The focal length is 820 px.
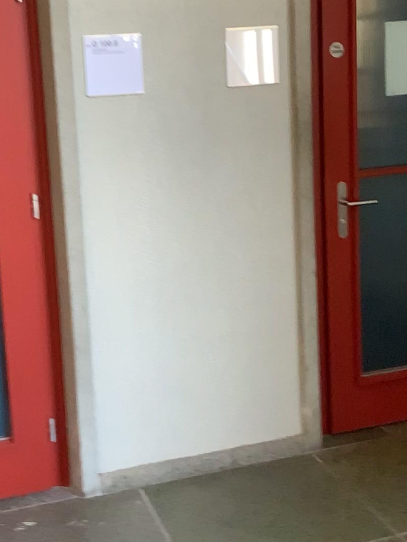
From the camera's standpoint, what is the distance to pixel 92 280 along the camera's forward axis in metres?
3.03

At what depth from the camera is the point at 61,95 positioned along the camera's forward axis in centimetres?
281

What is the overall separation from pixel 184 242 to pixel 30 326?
25.8 inches

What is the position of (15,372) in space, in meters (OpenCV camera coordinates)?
(-0.70, 0.38, 3.07)

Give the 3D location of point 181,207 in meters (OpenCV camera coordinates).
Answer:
(-0.08, -0.24, 3.08)

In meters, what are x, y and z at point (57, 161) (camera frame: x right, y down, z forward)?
(-0.52, -0.39, 2.88)

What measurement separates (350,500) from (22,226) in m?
1.53

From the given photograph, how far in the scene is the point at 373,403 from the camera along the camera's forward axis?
3658 millimetres

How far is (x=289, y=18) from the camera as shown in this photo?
120 inches

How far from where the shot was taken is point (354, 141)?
3.35 meters

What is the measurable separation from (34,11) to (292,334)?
1624mm

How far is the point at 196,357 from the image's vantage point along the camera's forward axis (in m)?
3.25

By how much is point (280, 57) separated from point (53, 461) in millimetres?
1771

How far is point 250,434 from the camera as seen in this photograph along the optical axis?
3419 mm

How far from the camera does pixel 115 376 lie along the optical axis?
3.15m

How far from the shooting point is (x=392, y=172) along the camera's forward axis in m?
3.44
